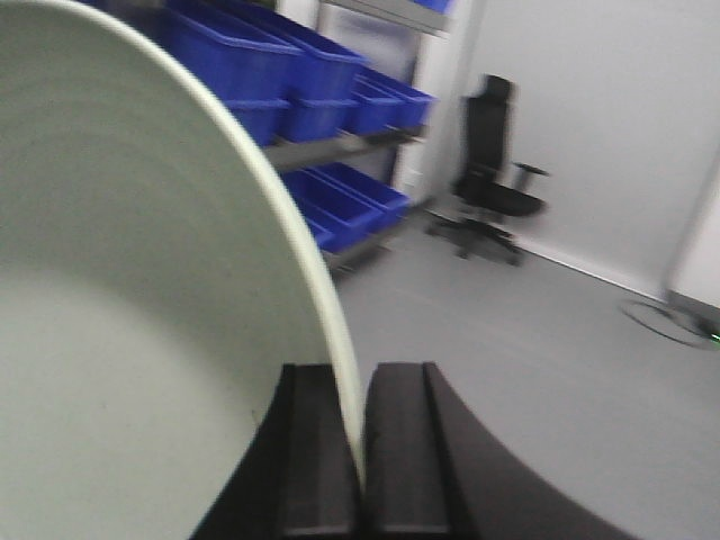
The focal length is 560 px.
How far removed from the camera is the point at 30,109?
15.3 centimetres

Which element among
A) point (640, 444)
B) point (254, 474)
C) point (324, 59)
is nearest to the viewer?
point (254, 474)

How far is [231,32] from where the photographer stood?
62.09 inches

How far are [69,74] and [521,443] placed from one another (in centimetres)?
184.4

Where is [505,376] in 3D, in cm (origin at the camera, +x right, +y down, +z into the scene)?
(53.9, 46.0, 211.0)

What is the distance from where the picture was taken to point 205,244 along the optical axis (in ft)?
0.455

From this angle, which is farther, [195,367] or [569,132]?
[569,132]

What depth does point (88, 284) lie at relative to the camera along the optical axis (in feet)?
0.521

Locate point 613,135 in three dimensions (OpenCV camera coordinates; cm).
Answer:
(129.8, -60.4, 292.6)

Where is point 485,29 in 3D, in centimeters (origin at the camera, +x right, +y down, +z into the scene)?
(69.8, -125.2, 318.6)

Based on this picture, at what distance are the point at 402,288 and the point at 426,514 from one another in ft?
8.463

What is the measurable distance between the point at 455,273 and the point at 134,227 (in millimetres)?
2834

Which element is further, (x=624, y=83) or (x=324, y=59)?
(x=624, y=83)

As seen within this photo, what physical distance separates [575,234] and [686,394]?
113.2 centimetres

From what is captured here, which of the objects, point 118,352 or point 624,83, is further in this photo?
point 624,83

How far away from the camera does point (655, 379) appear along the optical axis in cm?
226.4

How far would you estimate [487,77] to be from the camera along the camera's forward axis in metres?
3.080

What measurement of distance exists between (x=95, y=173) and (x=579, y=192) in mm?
3185

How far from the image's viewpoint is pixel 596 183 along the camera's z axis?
3.008 meters

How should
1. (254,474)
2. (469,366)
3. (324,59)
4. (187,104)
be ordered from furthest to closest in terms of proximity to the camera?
(469,366)
(324,59)
(187,104)
(254,474)

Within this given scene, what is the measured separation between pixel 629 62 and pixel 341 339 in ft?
10.457

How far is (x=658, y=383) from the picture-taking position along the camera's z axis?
2241 millimetres

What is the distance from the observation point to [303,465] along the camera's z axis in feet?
0.268
